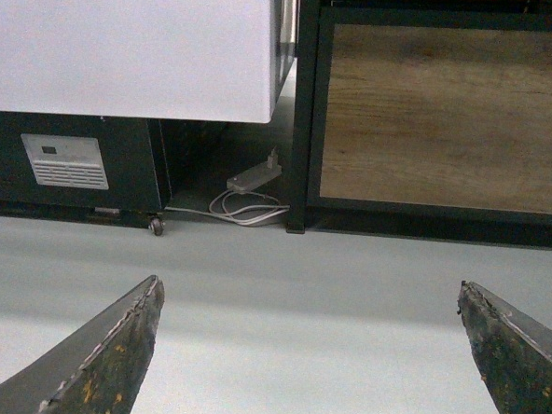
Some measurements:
Estimate the distance from the camera to the point at (349, 96). Report lengths in cm. Round it. Don't use digits. eighty-three centimetres
Which is nearer to the camera, would you say: the point at (417, 114) or the point at (158, 221)? the point at (417, 114)
Please tell me the depth of the point at (71, 379) as seen from the camera. Report lengths in cm. Round it. Don't use digits. six centimetres
The point at (304, 147) closer than the point at (111, 401)? (Y/N) N
